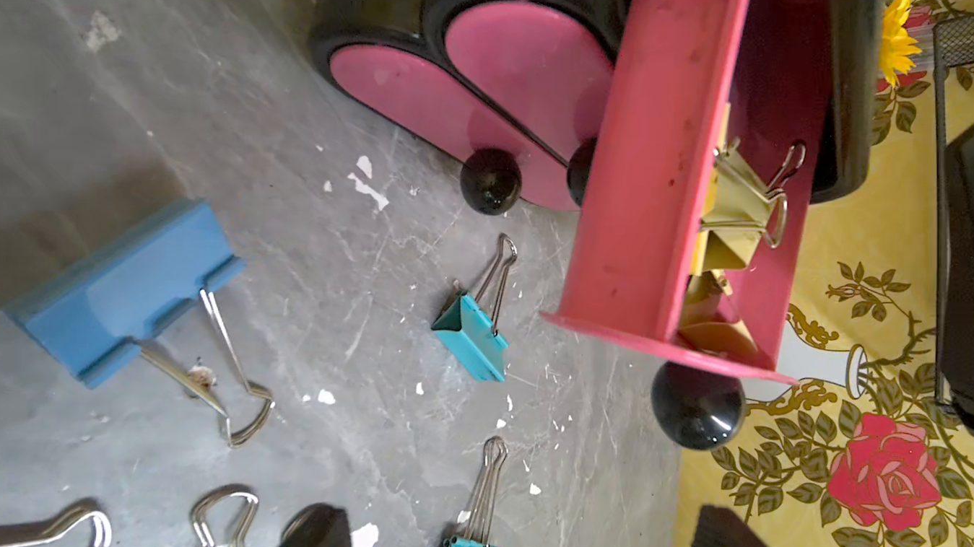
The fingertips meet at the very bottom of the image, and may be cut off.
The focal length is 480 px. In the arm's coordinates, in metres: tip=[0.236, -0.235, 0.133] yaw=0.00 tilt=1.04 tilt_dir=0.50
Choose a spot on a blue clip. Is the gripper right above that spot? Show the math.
Blue clip: at (126, 290)
Where the gripper would land: (208, 409)
Offset right in the image ≈ -0.026 m
Offset up in the image ≈ 0.042 m
Image right, in the arm's axes = (cos(yaw), sin(yaw)) = (cos(0.00), sin(0.00)) = (1.000, 0.000)
Image up, in the arm's axes = (-sin(yaw), cos(yaw)) = (0.000, 1.000)
Move = offset right × image right + offset up × image up = -0.026 × (1.000, 0.000) + 0.042 × (0.000, 1.000) = (-0.026, 0.042) m
Target = tip + move = (0.236, -0.235) + (-0.026, 0.042) = (0.210, -0.193) m
Length of the move = √((-0.026)² + 0.042²) = 0.049 m
Lined up (within 0.02 m)? 0.049 ≥ 0.02, so no
